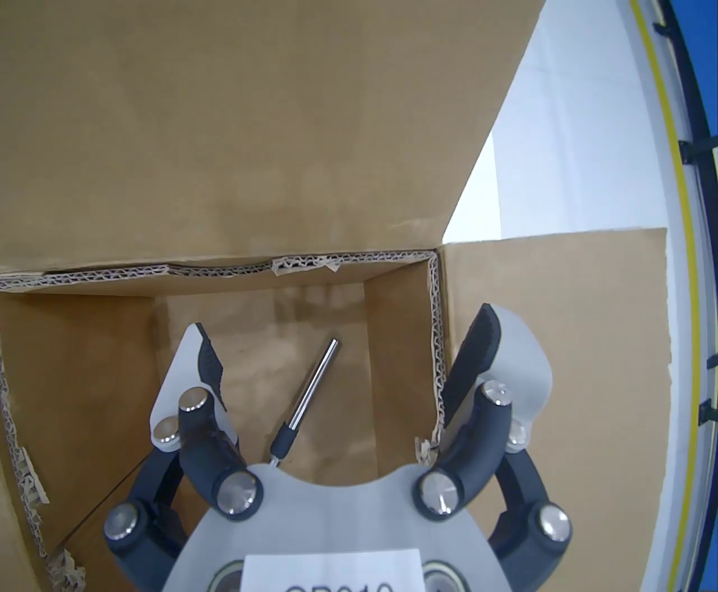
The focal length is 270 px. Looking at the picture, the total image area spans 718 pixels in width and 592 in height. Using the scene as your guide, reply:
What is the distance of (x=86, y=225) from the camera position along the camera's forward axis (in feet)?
0.338

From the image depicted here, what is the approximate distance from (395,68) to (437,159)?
0.124 ft

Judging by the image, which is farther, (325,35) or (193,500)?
(193,500)

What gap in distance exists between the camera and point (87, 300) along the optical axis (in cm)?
17.8

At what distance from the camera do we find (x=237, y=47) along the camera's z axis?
0.065m

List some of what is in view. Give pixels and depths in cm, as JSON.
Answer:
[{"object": "silver pen", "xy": [311, 388], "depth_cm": 28.3}]

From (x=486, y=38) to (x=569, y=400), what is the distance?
0.172 meters

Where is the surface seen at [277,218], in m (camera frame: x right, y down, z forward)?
(-0.032, -0.035, 0.118)

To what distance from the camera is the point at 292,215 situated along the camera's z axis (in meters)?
0.119

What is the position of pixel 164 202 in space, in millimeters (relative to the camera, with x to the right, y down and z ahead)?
(-72, -37, 102)

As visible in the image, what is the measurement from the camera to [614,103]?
3.774 ft

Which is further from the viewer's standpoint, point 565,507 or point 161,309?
point 161,309

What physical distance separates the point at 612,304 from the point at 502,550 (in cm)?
14.3

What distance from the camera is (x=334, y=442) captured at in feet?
0.991

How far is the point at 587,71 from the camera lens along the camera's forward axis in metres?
1.111

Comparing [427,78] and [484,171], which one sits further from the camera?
[484,171]

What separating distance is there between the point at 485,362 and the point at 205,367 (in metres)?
0.093

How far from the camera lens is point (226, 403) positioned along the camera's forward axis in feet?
0.924
